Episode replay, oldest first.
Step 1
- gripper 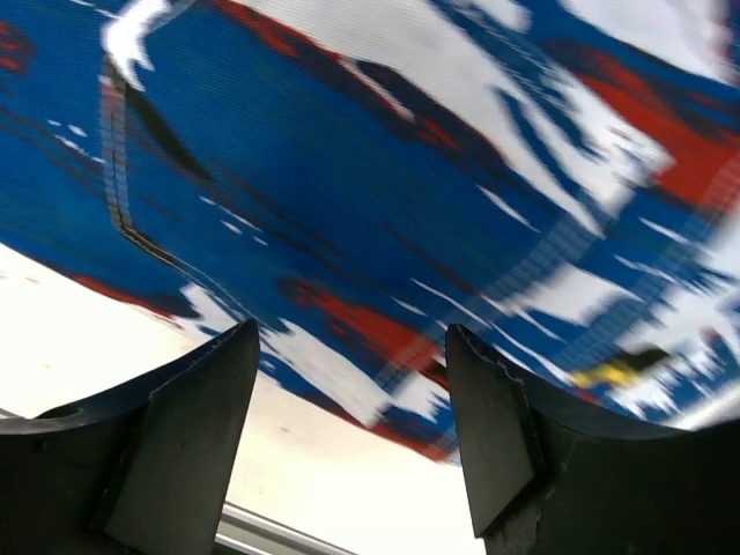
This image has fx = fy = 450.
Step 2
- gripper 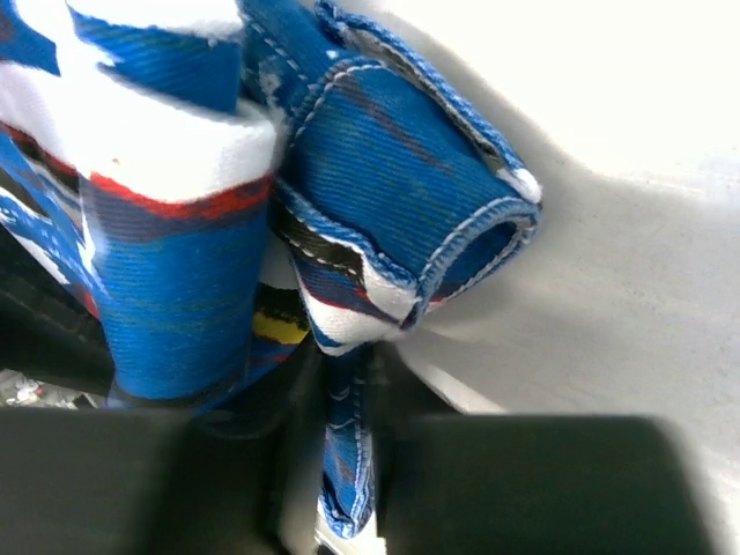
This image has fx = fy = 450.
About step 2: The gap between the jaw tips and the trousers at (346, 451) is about 4 centimeters.
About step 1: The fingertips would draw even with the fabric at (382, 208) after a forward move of 6 centimeters.
